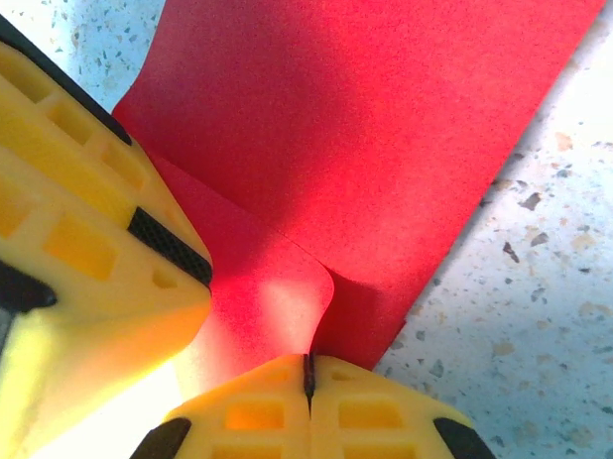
1. Depth to the sheet at pixel (384, 120), please. (in millimetres)
approximately 81 mm
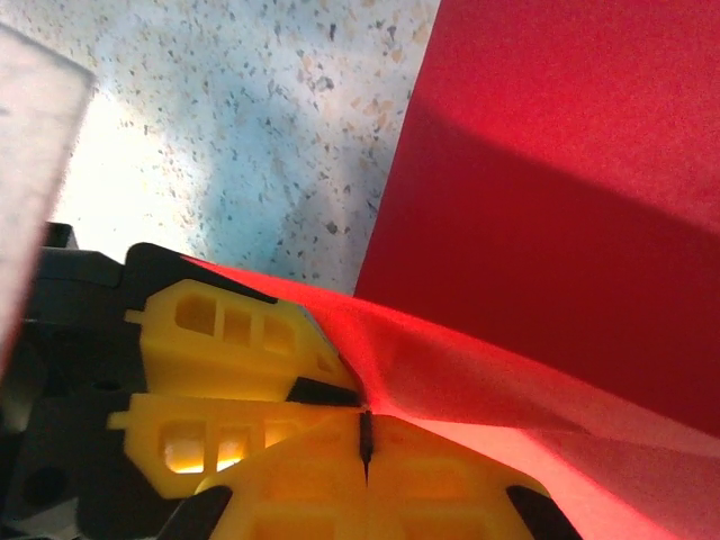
2. Depth to the paper at pixel (563, 169), please. (in millimetres)
approximately 80 mm
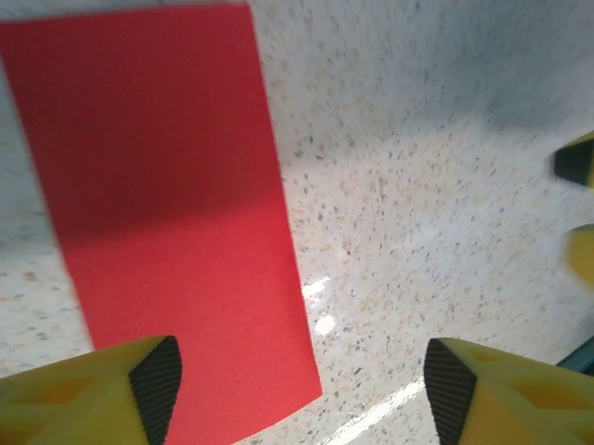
3. Depth to the paper at pixel (167, 204), please. (in millimetres)
approximately 156 mm
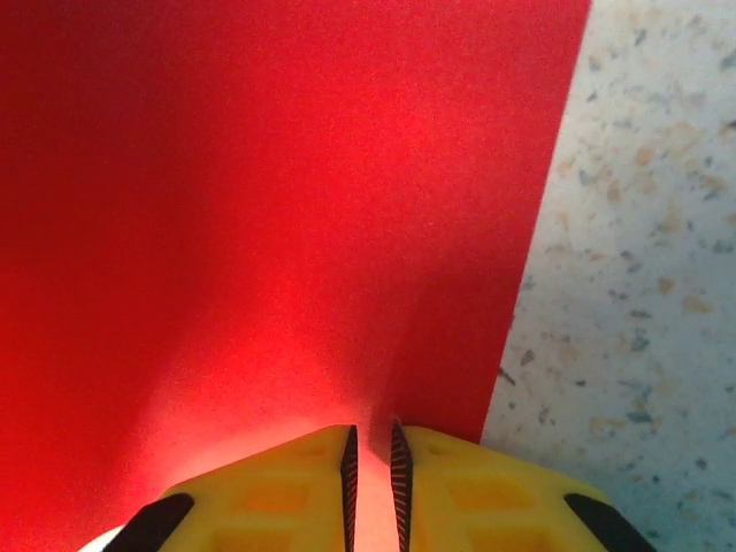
4. Depth to the red sheet at pixel (265, 206), please. (in millimetres)
approximately 89 mm
